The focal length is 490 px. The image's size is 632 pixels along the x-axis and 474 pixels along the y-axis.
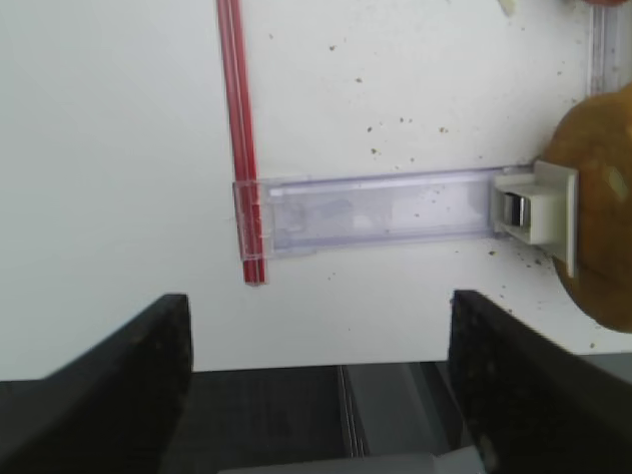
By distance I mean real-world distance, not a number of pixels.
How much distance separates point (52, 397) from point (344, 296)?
0.606 feet

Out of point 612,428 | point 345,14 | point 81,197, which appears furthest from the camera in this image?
point 81,197

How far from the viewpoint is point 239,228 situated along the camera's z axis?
0.24m

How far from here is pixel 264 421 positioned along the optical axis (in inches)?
42.49

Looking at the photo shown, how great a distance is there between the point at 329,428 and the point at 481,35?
996 millimetres

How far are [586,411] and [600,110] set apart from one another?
0.14 meters

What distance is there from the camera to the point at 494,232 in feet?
0.79

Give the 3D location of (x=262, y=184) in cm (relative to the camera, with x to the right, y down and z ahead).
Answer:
(-2.6, -2.5, 23.6)

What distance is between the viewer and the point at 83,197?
0.787ft

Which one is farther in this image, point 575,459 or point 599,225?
point 599,225

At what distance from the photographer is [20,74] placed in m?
0.23

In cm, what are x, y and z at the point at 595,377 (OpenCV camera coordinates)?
(4.4, 2.2, 7.9)

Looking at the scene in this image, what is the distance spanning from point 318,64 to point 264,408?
0.96 meters

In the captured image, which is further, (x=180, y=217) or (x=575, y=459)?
(x=180, y=217)

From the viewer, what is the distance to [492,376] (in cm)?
9.7

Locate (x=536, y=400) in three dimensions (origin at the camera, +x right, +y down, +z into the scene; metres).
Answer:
(0.035, 0.026, 0.080)

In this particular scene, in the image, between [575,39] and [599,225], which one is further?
[575,39]

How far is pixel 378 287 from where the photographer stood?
25.0 cm

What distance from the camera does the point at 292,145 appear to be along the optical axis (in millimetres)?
232

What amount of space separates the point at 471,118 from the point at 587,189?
0.07 m

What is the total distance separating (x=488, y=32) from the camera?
0.22 m

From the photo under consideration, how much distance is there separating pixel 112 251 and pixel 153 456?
0.17 m

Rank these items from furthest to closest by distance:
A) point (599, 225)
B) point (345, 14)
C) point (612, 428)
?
point (345, 14) > point (599, 225) > point (612, 428)
